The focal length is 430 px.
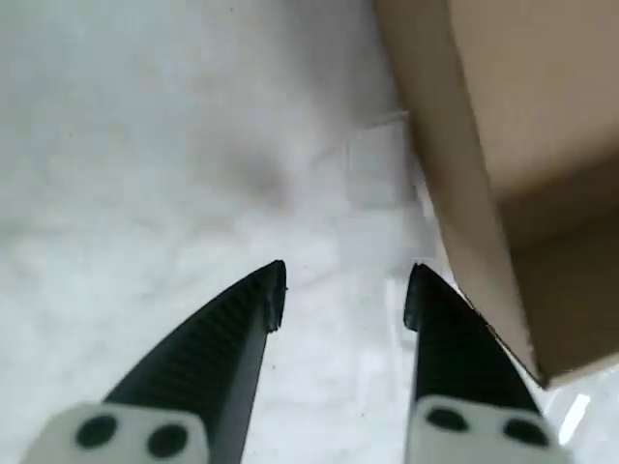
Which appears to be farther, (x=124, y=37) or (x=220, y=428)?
(x=124, y=37)

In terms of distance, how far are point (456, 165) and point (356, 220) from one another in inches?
1.72

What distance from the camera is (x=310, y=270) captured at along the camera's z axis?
150 millimetres

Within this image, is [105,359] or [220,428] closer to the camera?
[220,428]

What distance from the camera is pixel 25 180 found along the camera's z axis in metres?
0.13

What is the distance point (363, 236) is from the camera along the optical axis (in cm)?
14.8

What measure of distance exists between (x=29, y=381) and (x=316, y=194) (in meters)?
0.12

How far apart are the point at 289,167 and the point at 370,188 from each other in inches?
1.08

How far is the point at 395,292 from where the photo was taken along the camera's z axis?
156mm

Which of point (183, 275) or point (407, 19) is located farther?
point (183, 275)

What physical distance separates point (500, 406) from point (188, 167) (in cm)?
10.5

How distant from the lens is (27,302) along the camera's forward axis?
0.14m

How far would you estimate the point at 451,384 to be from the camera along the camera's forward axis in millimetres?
87

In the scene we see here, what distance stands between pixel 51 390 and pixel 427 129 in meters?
0.15

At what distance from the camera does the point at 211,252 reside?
0.14 m

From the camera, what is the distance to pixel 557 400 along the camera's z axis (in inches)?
7.24

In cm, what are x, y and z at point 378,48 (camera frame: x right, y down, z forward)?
(1.8, -5.4, 12.9)

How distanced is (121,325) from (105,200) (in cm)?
4.4

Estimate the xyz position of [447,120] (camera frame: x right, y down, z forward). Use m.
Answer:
(0.031, -0.027, 0.104)

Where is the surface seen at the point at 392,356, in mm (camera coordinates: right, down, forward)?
(28, 47, 165)

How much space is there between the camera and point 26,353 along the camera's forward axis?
14.9cm
